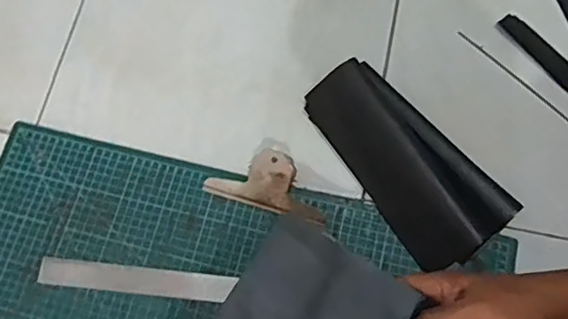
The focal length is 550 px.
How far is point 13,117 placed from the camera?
0.672m

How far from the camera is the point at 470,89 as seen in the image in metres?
0.653

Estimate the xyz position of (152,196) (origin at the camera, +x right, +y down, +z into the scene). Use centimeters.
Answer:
(-15.0, 4.3, 62.8)

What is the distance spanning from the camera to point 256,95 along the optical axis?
657 mm

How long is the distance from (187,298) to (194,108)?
0.223 meters

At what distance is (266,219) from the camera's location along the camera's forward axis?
2.008 feet

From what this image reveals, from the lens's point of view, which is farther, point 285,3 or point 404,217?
point 285,3

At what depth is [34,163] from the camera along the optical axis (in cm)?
64.9

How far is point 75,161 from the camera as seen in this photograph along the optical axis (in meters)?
0.649

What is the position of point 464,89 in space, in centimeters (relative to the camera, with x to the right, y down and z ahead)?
(21.6, -8.3, 65.2)

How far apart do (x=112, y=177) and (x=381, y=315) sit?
35.8 cm

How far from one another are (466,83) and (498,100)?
0.042 metres

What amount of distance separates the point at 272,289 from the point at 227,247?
0.173 meters

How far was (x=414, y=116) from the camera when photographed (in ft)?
2.011

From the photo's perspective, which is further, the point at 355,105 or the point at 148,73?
the point at 148,73

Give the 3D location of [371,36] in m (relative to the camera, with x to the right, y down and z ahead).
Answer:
(0.108, -0.152, 0.677)

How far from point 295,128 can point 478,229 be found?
231 millimetres

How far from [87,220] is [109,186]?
45mm

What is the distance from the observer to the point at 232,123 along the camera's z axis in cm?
64.9

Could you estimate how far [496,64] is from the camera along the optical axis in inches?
25.96

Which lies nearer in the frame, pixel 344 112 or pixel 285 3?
pixel 344 112
